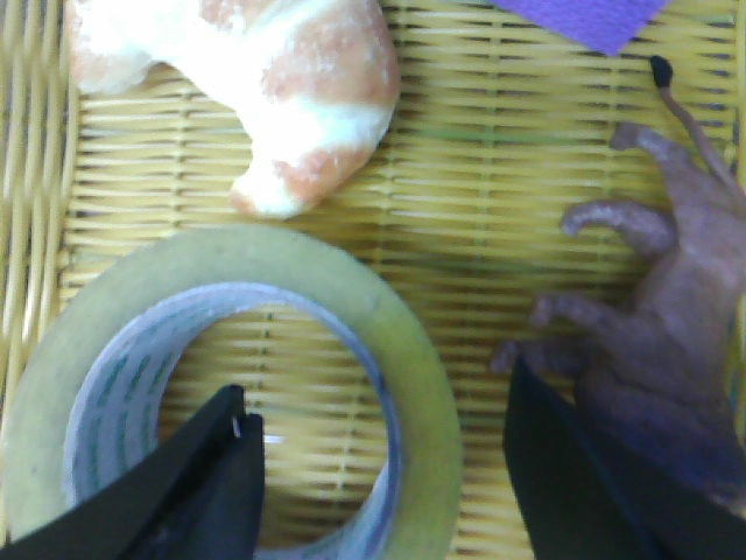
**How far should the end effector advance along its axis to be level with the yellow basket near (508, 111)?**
4.0 inches

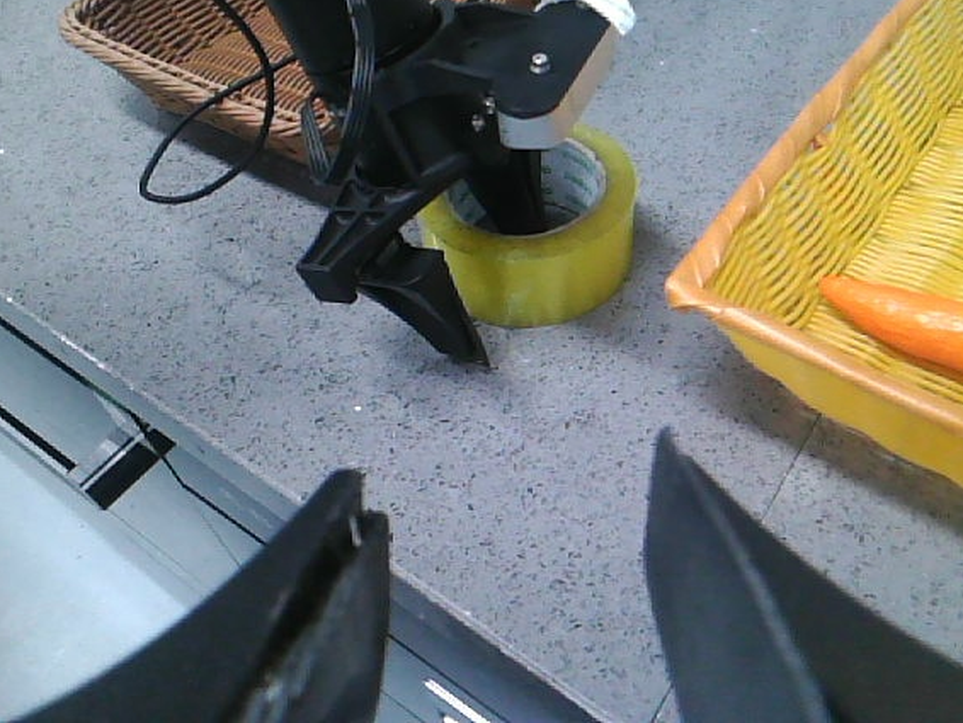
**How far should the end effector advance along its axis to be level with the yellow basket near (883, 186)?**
13.0 inches

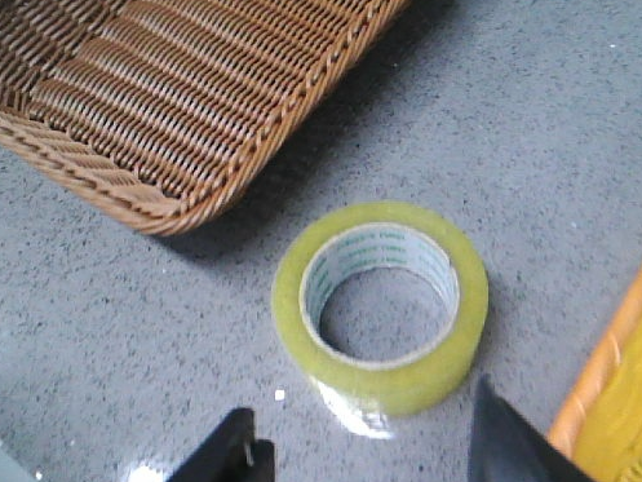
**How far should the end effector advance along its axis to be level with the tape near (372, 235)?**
9.3 inches

